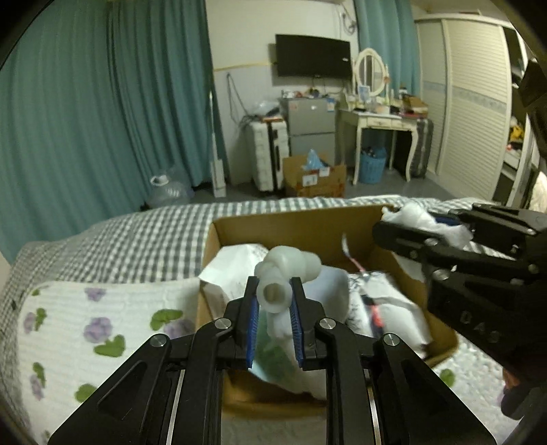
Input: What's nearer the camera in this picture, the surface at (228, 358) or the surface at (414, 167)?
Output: The surface at (228, 358).
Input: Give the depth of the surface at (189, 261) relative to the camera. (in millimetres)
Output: 310 mm.
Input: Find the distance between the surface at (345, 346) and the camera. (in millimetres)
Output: 65 mm.
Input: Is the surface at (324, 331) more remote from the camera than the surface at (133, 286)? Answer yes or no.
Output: No.
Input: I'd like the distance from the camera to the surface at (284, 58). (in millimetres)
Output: 1388 mm.
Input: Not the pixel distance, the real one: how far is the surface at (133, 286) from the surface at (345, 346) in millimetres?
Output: 311 mm.
